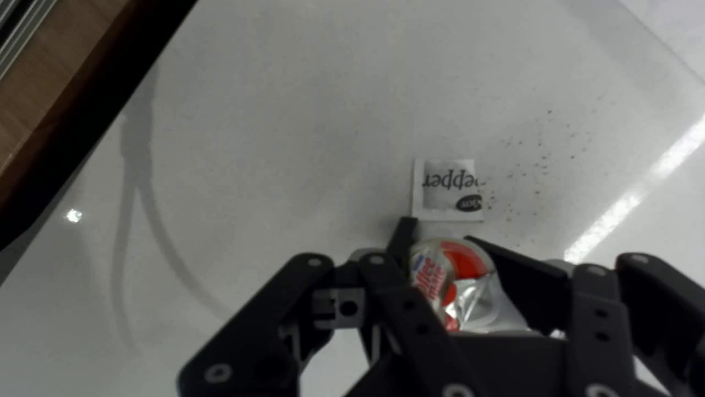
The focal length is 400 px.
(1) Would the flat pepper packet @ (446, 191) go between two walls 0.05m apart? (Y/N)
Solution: Y
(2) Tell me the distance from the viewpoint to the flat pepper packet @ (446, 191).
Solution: Approximately 16.7cm.
